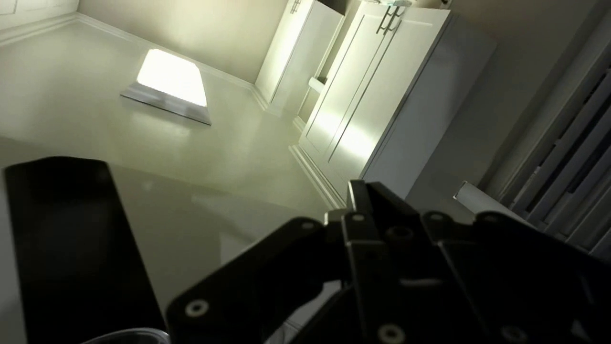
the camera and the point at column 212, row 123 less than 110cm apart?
no
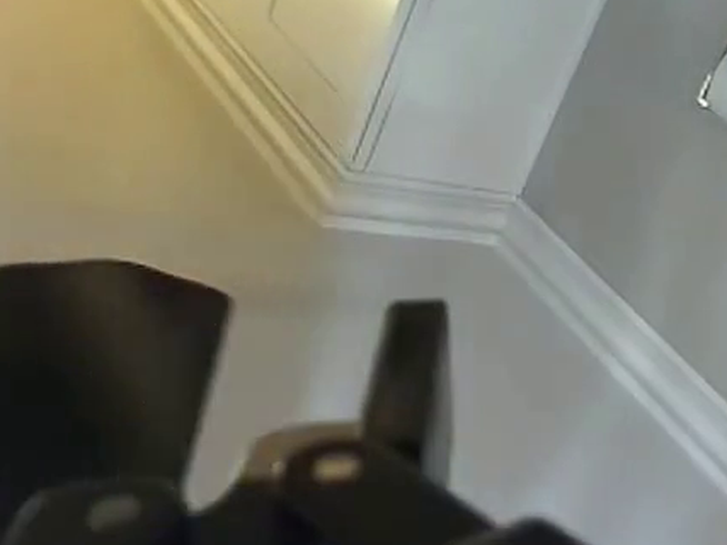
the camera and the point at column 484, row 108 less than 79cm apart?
no
